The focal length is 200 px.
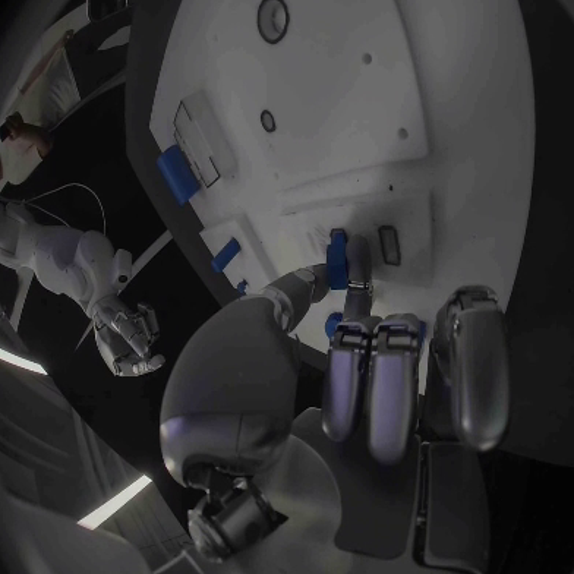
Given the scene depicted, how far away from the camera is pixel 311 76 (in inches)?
3.11

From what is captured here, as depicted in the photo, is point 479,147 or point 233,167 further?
point 233,167

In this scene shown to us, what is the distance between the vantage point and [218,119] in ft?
0.497

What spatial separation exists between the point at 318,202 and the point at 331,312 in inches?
4.74

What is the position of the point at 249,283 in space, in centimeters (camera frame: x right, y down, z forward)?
(-5.7, -0.5, 30.6)

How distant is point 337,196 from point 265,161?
0.064 m

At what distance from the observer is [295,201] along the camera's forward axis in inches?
6.12

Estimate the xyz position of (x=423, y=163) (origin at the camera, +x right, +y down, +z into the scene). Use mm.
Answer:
(65, -50, 75)

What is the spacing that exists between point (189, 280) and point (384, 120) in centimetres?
157.5

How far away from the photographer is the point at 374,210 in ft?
0.339

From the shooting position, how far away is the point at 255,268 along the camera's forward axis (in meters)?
0.256

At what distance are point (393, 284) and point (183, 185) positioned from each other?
0.254 meters

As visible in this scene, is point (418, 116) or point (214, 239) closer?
point (418, 116)

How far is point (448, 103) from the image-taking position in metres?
0.052

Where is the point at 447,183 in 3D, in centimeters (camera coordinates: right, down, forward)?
(7.6, -4.2, 7.2)

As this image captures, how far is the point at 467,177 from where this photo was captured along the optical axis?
6.2 cm

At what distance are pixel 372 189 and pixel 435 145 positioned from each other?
0.042 m

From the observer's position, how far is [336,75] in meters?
0.071

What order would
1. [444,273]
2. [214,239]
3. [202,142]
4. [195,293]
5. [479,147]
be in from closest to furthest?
[479,147] → [444,273] → [202,142] → [214,239] → [195,293]

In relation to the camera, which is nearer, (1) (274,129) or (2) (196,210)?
(1) (274,129)

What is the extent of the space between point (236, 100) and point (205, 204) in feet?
0.562

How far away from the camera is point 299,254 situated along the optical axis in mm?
198

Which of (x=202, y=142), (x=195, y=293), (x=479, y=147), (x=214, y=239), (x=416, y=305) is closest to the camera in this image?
(x=479, y=147)
